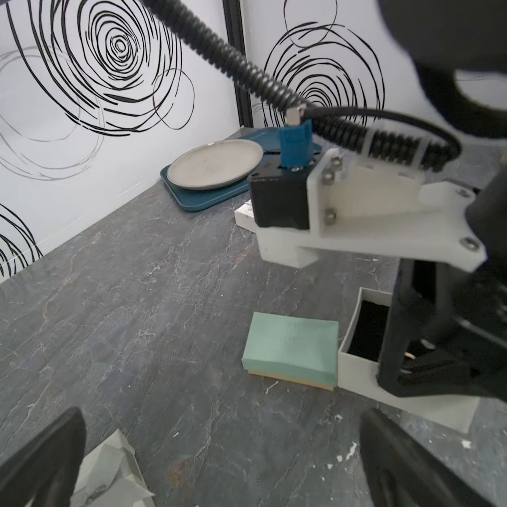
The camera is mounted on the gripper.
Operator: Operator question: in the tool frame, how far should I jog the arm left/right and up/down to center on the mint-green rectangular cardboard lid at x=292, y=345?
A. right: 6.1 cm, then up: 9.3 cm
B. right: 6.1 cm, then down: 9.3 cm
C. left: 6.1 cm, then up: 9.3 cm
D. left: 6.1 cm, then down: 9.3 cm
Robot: B
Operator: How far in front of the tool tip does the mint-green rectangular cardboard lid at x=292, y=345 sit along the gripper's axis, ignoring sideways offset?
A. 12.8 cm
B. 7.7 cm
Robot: A
